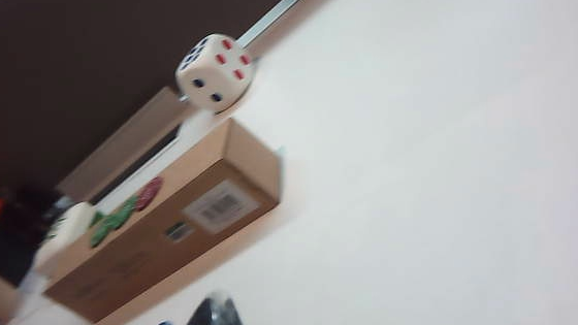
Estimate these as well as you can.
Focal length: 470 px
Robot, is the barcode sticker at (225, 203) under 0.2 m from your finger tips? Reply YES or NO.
NO
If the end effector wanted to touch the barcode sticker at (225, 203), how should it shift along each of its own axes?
left 0.028 m, then down 0.197 m, then forward 0.247 m
